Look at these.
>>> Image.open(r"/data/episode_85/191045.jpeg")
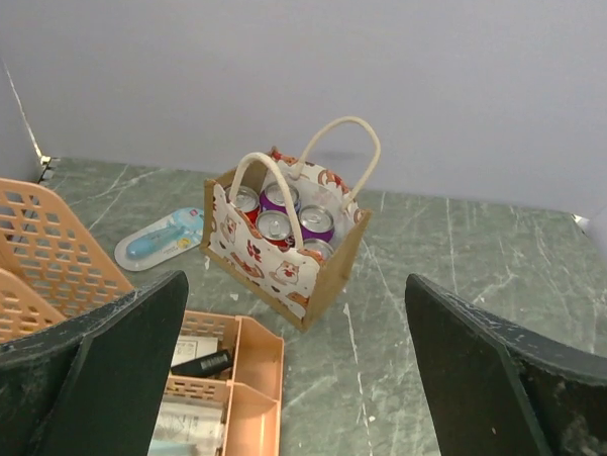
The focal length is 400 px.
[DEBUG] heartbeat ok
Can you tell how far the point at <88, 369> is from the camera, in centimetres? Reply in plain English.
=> 8.1 cm from the camera.
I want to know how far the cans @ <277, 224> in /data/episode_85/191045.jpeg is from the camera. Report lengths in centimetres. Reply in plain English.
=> 55.8 cm, roughly.
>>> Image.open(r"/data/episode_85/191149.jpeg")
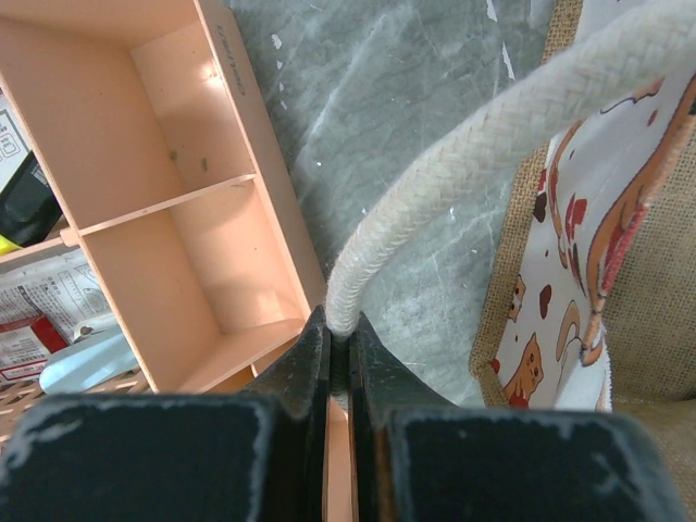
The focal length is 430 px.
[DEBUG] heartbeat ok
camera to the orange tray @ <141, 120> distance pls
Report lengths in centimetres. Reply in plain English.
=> That's 21.9 cm.
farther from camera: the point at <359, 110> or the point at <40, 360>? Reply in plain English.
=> The point at <40, 360> lies farther out.
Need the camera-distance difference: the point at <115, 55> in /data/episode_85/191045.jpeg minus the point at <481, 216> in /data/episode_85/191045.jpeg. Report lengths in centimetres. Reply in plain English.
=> Around -27.3 cm, I think.
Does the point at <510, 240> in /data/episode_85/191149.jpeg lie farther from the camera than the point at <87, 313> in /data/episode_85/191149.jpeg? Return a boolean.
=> false
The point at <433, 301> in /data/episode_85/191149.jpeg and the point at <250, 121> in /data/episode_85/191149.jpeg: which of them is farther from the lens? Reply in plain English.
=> The point at <433, 301> in /data/episode_85/191149.jpeg, it's more distant.
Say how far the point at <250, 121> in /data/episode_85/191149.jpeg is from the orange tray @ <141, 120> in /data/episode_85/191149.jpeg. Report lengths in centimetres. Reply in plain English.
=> It comes to 6.5 cm.
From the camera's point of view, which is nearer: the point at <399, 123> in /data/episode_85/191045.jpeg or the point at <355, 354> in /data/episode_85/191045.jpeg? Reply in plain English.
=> It's the point at <355, 354> in /data/episode_85/191045.jpeg.
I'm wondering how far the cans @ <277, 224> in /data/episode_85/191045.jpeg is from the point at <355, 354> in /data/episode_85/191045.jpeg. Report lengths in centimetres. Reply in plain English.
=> approx 22.4 cm
